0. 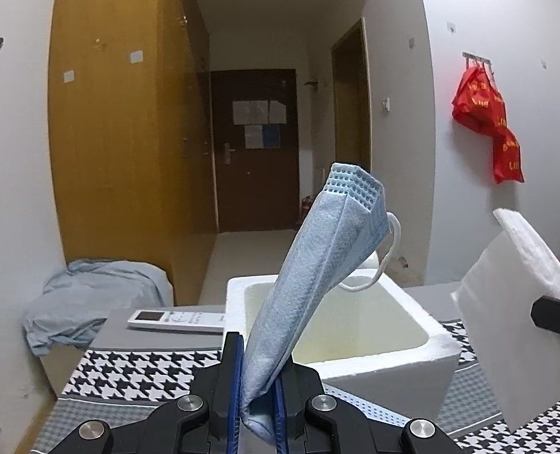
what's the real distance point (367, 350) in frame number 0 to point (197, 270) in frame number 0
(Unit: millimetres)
2079
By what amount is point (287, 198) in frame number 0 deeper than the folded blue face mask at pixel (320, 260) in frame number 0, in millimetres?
3965
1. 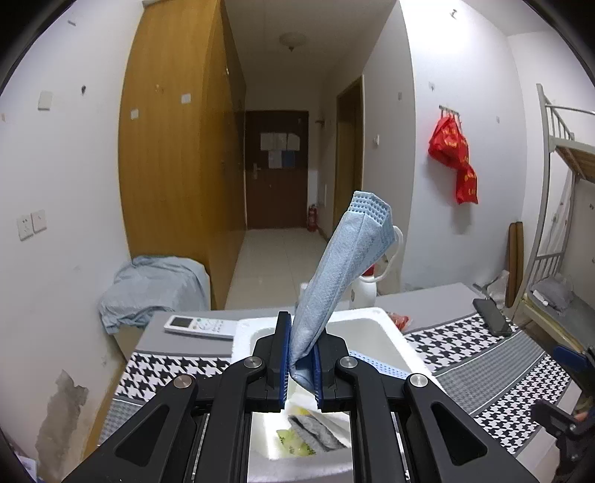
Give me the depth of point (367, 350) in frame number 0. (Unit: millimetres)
335
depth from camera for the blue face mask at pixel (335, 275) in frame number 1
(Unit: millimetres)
97
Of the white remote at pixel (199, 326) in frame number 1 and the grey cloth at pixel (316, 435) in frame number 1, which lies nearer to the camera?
grey cloth
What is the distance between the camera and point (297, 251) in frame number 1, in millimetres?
2995
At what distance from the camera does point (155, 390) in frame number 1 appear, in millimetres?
286
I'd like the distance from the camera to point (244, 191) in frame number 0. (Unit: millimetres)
3977
